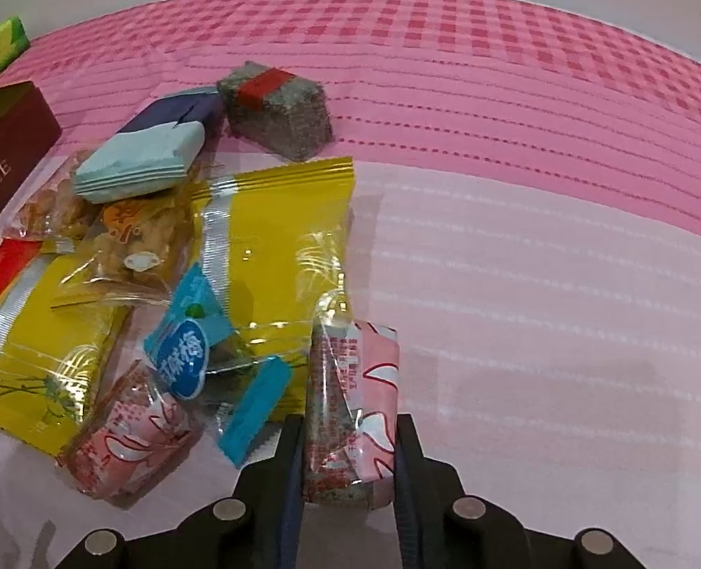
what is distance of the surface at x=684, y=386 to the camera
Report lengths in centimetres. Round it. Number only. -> 14
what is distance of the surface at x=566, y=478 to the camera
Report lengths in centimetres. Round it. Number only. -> 12
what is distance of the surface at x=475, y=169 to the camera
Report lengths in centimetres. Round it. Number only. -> 20
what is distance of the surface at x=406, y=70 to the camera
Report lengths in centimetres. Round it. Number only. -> 26
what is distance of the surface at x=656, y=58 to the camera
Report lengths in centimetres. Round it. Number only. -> 29
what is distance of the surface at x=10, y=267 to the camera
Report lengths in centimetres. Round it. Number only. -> 17
